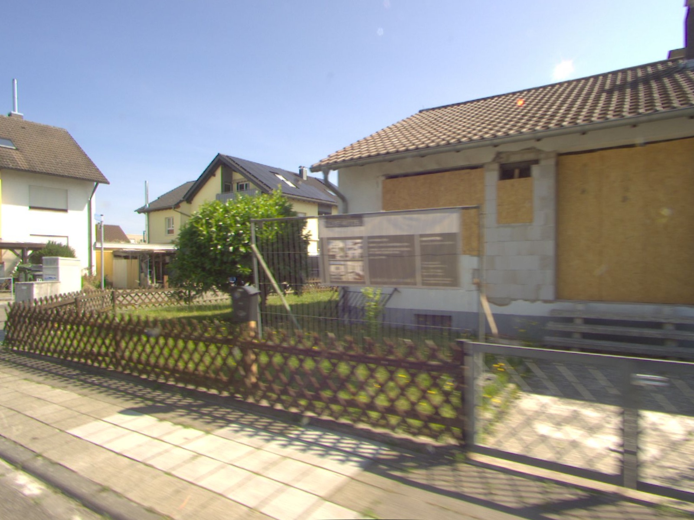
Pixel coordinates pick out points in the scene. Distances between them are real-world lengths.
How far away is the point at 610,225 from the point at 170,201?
138ft

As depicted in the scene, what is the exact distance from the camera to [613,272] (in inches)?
271

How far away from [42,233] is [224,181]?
15.6 metres

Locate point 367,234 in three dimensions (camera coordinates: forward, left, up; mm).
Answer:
(5406, -262, 312)

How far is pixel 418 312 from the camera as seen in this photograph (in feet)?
27.9

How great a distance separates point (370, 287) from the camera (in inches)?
216

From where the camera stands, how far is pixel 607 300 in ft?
22.8

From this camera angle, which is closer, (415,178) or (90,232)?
(415,178)

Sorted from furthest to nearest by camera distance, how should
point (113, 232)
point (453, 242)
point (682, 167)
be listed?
1. point (113, 232)
2. point (682, 167)
3. point (453, 242)

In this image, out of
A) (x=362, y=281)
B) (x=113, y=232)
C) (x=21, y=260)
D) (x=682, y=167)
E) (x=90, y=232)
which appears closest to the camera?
(x=362, y=281)

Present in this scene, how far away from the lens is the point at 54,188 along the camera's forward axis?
27.0 metres

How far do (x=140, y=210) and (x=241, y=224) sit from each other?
4013 centimetres

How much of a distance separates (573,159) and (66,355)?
8.71 m

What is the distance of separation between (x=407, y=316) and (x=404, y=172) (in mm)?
2833

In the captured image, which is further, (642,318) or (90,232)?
(90,232)

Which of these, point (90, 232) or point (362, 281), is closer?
point (362, 281)

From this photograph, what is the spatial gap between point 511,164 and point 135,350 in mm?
7060

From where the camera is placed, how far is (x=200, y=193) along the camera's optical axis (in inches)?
1614

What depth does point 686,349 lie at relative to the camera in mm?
6058

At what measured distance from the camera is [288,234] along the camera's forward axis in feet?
28.0

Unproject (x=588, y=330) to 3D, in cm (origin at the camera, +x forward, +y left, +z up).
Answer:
(611, -357, -100)

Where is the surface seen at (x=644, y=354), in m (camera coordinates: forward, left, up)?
(5.51, -4.01, -1.23)

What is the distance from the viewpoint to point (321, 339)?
23.6ft
